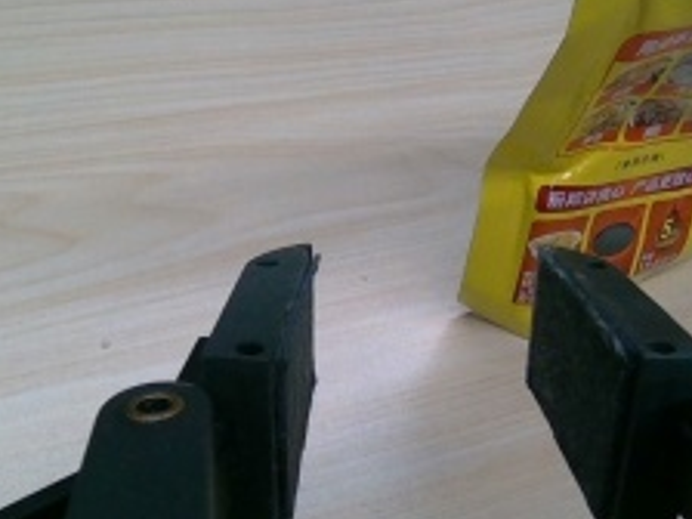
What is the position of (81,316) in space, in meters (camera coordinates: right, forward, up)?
(-0.071, 0.184, -0.016)

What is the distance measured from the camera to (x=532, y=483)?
0.528 ft

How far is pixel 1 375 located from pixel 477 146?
0.170 metres

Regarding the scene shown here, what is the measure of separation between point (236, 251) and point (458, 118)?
10.6 cm

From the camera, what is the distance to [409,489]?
158mm

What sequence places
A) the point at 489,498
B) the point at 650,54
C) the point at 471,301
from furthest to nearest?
the point at 471,301
the point at 489,498
the point at 650,54

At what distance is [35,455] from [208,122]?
130 mm

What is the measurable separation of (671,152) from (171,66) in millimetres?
183

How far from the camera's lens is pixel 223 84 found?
25.8 cm

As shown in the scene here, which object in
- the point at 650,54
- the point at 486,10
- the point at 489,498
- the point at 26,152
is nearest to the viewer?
the point at 650,54

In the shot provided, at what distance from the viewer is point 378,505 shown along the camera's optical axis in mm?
154

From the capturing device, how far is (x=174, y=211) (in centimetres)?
21.2

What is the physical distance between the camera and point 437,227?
0.218 metres

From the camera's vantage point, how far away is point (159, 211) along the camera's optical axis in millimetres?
212

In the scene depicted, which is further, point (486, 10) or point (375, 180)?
point (486, 10)

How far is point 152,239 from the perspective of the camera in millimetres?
205

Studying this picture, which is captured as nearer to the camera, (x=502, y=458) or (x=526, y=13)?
(x=502, y=458)

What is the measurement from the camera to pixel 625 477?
78 mm

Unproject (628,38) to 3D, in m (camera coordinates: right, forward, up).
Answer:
(0.052, 0.123, 0.040)

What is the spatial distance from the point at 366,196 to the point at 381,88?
6.2cm

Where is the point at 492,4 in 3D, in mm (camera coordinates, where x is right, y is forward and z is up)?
(69, 319, 119)

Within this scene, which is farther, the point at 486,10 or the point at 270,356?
the point at 486,10

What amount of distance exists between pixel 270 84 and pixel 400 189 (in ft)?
0.234
